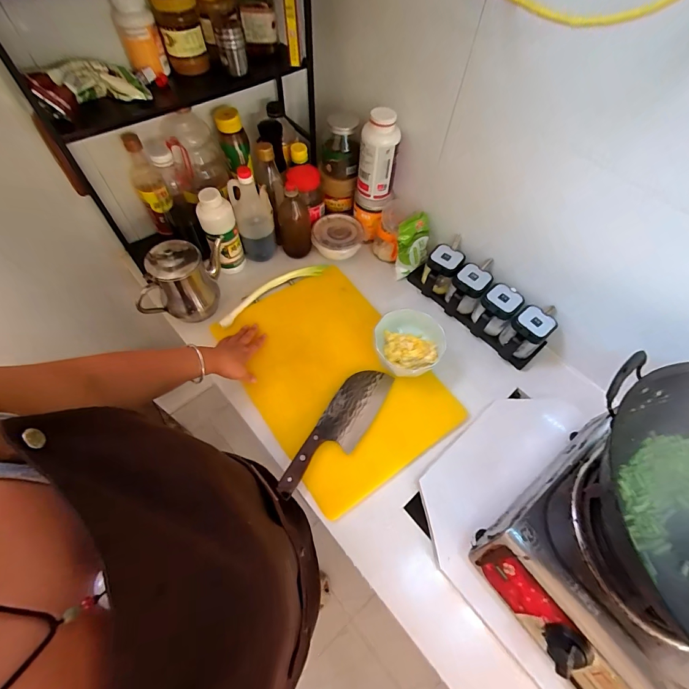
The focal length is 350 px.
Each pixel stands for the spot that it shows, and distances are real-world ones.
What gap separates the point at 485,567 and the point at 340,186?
0.827 m

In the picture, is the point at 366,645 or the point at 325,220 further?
the point at 366,645

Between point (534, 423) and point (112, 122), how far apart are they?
35.95 inches

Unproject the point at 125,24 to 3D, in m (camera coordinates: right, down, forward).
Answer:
(-0.355, -0.517, 0.574)

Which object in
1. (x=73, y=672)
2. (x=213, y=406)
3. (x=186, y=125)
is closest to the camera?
(x=73, y=672)

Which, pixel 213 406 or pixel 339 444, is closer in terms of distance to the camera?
pixel 339 444

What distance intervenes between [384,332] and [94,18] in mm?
723

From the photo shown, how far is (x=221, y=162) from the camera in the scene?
81.7 centimetres

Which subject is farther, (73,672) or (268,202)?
(268,202)

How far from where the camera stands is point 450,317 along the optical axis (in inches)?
32.25

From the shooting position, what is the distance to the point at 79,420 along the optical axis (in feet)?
0.861

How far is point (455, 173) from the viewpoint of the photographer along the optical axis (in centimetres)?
75.4

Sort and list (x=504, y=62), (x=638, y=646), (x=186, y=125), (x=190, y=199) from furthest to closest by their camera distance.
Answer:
(x=190, y=199)
(x=186, y=125)
(x=504, y=62)
(x=638, y=646)

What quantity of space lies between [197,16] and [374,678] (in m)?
1.724

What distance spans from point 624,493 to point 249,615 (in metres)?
0.501

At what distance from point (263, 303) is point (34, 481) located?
0.623 meters

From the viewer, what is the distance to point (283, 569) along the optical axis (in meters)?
0.364

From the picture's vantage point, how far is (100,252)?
2.802 feet

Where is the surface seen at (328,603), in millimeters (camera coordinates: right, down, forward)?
(-54, 857, 1174)

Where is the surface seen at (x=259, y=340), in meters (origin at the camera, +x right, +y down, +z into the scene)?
(-0.178, -0.008, 0.745)

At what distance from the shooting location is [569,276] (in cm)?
70.3

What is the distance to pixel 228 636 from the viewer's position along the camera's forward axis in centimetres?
23.8

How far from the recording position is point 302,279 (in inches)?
33.21
